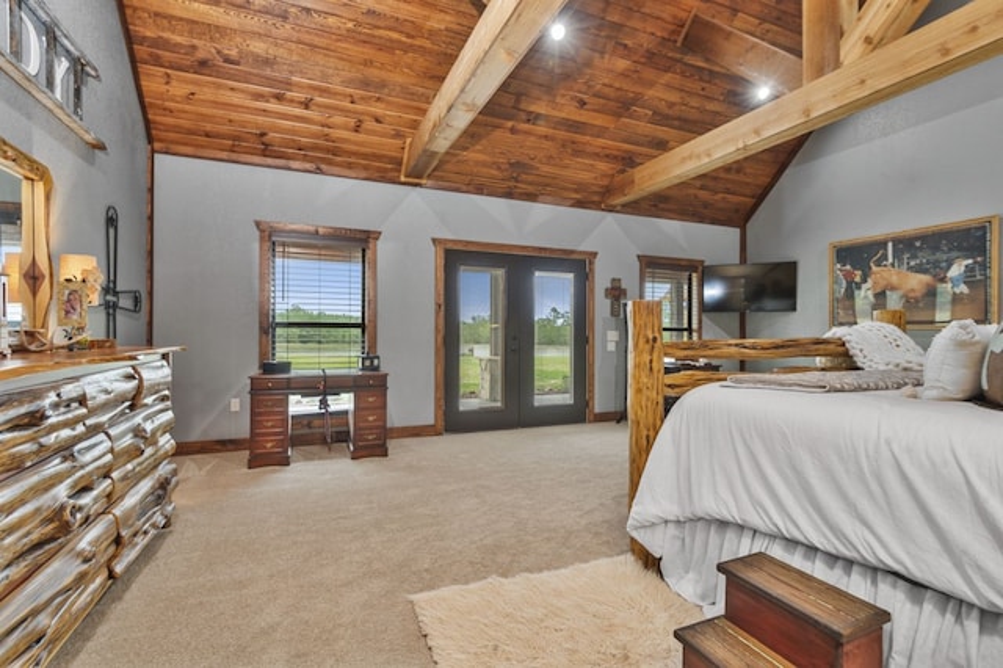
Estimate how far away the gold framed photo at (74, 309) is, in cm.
248.2
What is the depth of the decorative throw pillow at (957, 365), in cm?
168.7
